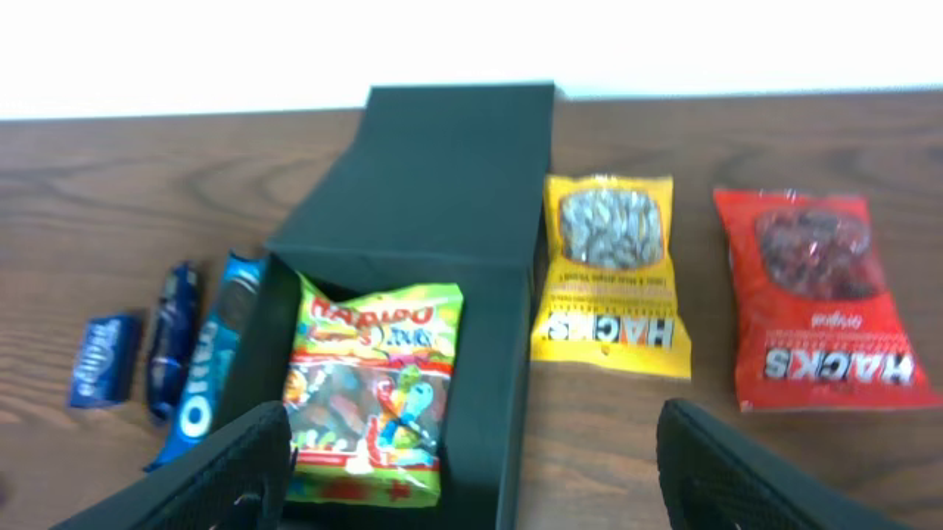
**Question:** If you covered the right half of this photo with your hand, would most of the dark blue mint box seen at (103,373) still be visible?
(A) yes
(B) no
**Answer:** (A) yes

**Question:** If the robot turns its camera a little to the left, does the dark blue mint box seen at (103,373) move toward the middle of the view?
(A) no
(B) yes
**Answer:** (B) yes

